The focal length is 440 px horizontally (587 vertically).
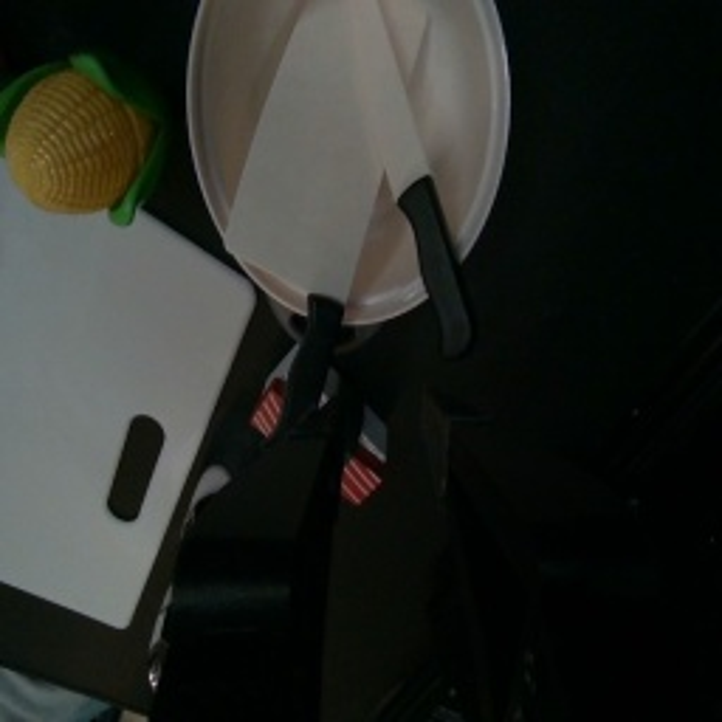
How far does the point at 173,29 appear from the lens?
190mm

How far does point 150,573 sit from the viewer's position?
0.325 metres

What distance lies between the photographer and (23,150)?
137mm

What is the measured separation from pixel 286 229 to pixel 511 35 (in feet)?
0.380

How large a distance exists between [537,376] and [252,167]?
17.7cm

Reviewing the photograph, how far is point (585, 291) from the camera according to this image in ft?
0.763

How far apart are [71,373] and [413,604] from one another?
10.37 inches

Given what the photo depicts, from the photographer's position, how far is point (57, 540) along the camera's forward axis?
1.027 feet

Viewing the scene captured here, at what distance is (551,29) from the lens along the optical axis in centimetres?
18.7

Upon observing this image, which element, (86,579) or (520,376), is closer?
(520,376)

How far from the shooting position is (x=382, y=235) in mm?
186

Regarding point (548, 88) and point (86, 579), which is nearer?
point (548, 88)

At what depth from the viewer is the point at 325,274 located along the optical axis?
17.7 cm

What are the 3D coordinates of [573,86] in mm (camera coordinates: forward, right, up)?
(194, 93, 91)

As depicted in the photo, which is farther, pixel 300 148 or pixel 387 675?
pixel 387 675

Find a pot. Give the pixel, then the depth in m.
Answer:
(466, 136), 0.174 m

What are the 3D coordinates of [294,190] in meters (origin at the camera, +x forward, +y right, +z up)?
(0.171, -0.026, 0.049)

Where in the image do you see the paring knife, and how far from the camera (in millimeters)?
(337, 176), 171 millimeters

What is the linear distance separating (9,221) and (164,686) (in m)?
0.233
